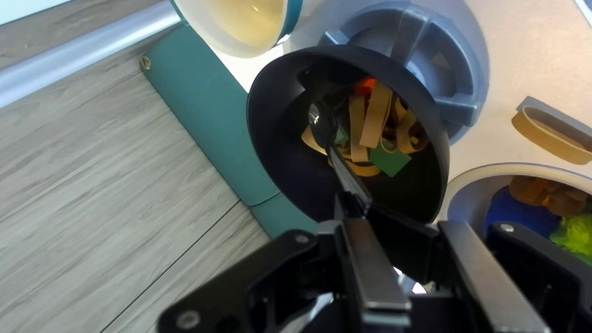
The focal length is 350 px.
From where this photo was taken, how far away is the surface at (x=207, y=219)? 1517 millimeters.
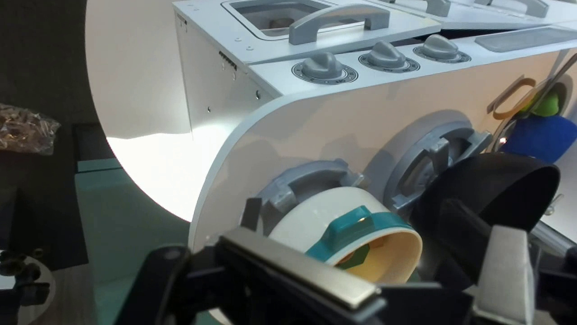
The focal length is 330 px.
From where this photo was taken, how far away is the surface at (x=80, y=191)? 976 millimeters.
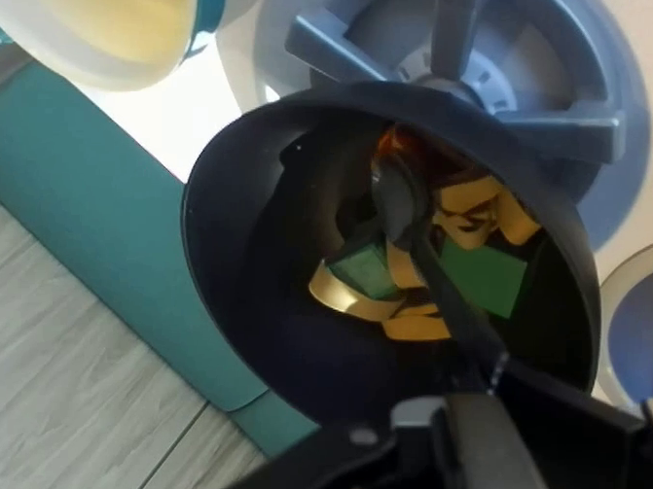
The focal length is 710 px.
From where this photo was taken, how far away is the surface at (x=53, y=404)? 1400 millimeters.
